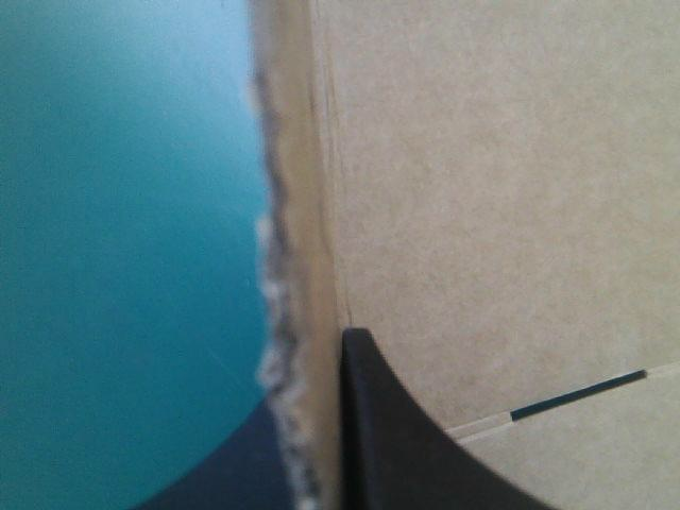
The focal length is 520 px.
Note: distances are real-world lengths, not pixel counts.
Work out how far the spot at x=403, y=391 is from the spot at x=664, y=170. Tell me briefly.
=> I'd say 208 mm.
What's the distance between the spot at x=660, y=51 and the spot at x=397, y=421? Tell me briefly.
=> It's about 239 mm.
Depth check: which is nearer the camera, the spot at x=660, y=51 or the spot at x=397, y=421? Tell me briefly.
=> the spot at x=397, y=421
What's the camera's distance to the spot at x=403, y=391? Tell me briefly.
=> Estimated at 87 mm.
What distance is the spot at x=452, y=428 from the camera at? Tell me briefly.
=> The spot at x=452, y=428 sits about 246 mm away.
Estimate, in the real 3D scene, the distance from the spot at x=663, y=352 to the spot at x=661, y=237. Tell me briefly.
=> About 50 mm apart.
